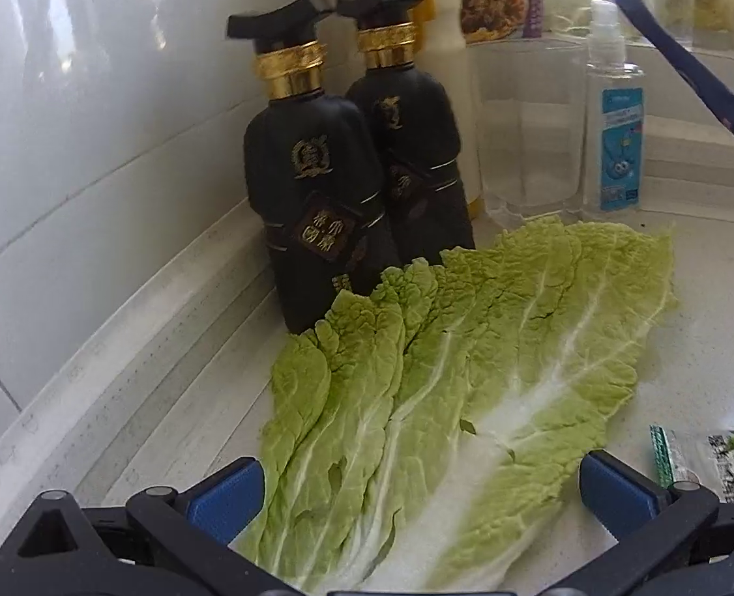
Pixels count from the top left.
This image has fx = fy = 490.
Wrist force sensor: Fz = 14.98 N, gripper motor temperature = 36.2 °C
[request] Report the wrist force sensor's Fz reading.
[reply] 14.98 N
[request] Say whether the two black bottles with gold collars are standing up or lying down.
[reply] Both black bottles are standing upright.
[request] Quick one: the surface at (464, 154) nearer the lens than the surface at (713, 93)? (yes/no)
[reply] No.
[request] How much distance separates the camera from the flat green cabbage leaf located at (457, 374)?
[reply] Maybe 7.0 inches.
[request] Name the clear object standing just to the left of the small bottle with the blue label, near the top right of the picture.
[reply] It is a clear, see-through cup or container.
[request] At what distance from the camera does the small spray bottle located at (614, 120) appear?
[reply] It's 9.9 inches away.
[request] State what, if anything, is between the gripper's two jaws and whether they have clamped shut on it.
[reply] Leafy green cabbage lies between the jaws, but they are wide open and do not appear to be clamped on it.
